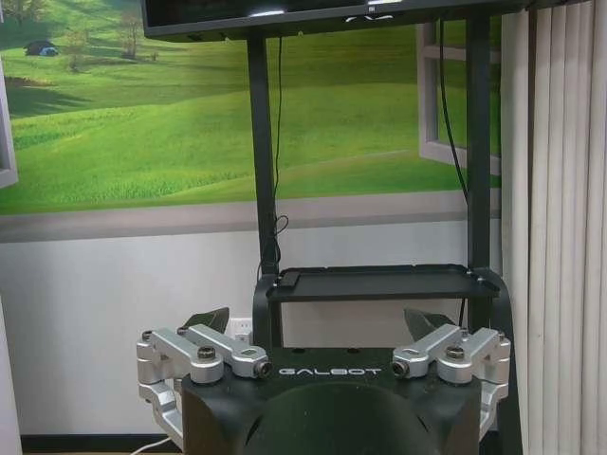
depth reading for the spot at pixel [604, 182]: 858 mm.
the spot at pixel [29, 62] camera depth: 1056 mm.
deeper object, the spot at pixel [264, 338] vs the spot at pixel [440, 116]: The spot at pixel [440, 116].
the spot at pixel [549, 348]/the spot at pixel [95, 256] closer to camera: The spot at pixel [549, 348].
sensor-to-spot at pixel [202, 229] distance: 1084 mm.
